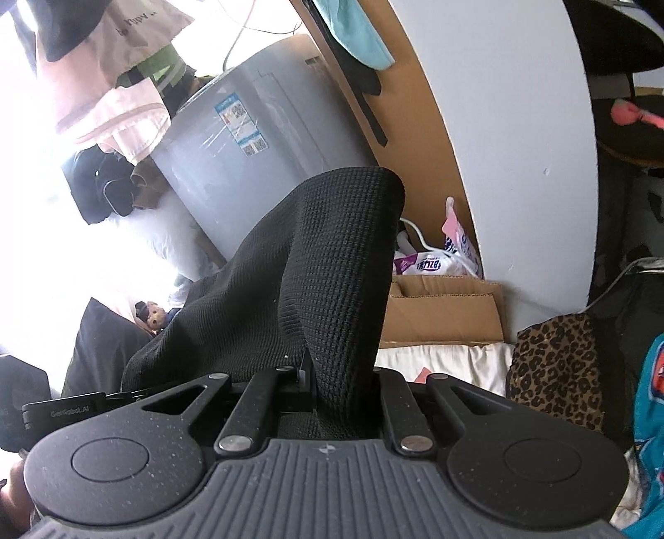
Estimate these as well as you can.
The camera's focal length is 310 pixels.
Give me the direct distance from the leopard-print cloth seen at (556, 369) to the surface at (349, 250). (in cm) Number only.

58.1

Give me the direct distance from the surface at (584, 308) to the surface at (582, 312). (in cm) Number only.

1.1

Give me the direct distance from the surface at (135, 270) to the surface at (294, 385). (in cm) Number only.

112.3

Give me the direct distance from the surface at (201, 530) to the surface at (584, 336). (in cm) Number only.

68.6

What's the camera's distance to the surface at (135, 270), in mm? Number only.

972

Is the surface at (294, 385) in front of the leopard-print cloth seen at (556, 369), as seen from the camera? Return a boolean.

true

